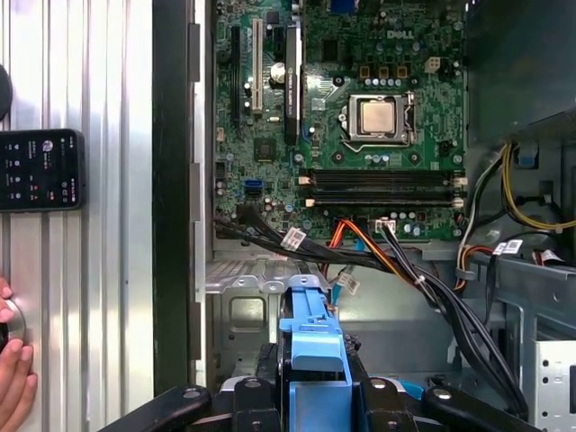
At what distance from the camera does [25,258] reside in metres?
0.356

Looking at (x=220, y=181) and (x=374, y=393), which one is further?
(x=220, y=181)

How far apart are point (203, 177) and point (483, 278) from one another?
0.258 meters

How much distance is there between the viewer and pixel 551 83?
0.246 meters

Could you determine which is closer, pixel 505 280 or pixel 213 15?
pixel 505 280

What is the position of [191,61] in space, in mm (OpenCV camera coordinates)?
(-52, -85, 189)

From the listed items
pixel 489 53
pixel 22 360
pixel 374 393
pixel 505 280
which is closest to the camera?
pixel 374 393

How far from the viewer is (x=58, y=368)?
1.182ft

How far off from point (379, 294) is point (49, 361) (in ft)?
1.130

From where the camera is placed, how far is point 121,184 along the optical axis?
14.06 inches

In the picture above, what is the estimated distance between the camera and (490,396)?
0.311 meters

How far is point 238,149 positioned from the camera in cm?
34.2

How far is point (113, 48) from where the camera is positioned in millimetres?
356

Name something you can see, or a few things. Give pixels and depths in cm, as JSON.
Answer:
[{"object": "disk", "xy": [315, 346], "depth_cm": 12.4}]

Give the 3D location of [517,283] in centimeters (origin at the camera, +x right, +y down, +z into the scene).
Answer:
(17.6, 4.8, 27.0)

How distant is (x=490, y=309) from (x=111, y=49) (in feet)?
1.393

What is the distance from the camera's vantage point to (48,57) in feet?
1.162

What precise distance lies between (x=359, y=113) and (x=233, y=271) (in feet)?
0.632
